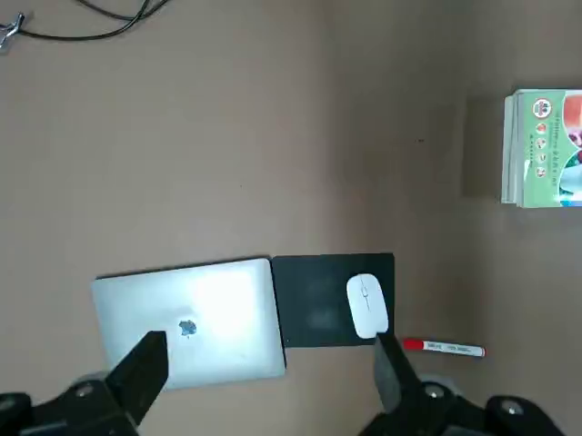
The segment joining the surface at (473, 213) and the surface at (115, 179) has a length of 60 cm.
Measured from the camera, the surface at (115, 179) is 58 cm away.
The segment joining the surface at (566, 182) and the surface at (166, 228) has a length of 64 cm.
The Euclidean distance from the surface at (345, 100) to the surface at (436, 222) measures 25 cm.
